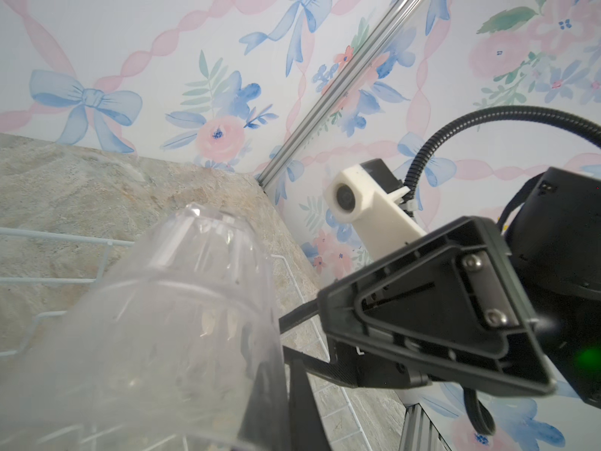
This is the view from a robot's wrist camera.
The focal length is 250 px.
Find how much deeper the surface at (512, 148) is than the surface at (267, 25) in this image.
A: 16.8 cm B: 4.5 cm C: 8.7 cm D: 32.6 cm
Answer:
C: 8.7 cm
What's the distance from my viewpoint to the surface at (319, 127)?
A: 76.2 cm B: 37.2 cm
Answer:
A: 76.2 cm
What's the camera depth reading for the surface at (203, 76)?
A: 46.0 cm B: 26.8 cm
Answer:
A: 46.0 cm
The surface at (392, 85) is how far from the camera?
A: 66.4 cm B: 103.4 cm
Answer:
A: 66.4 cm
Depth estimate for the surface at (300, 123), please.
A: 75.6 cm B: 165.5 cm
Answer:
A: 75.6 cm
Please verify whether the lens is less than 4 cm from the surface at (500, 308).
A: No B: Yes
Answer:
A: No
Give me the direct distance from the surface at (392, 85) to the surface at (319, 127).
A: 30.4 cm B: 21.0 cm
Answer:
B: 21.0 cm
